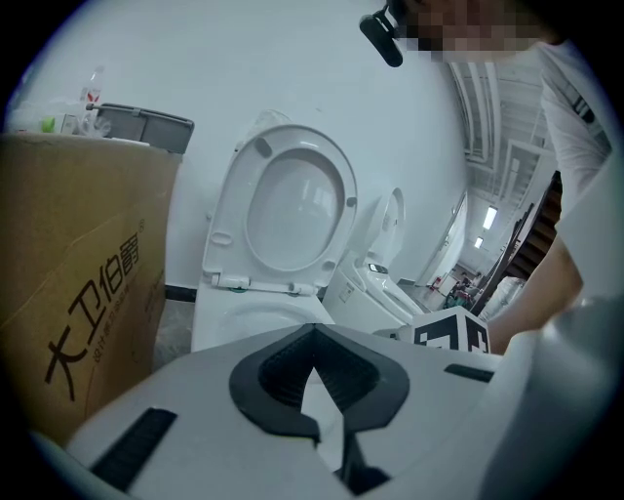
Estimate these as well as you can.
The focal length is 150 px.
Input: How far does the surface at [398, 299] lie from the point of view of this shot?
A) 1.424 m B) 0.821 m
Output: B)
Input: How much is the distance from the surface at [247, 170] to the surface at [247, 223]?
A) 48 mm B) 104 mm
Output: B)
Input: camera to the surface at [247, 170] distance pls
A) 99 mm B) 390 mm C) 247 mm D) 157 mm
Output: C)
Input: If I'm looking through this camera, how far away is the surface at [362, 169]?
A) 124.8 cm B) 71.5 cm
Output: B)
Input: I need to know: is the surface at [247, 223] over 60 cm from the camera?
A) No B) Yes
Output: A)
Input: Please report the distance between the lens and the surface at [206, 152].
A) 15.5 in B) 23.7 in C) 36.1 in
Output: A)
